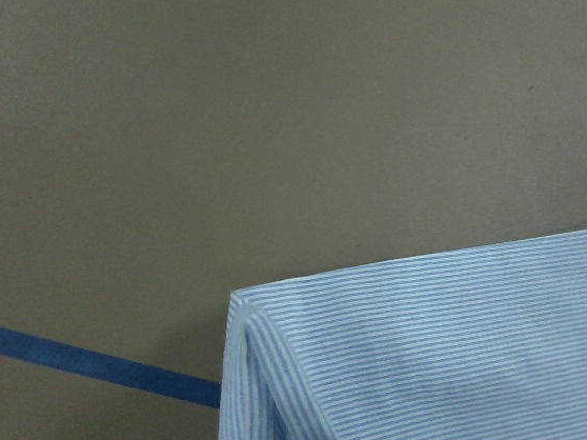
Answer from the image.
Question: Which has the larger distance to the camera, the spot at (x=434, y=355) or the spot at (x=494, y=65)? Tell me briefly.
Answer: Farther: the spot at (x=494, y=65)

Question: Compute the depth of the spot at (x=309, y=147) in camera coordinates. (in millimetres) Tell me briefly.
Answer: Close to 247 millimetres.

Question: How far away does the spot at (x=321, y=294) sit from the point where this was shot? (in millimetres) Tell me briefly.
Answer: Around 219 millimetres.

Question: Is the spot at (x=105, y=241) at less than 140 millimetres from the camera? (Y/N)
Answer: N.

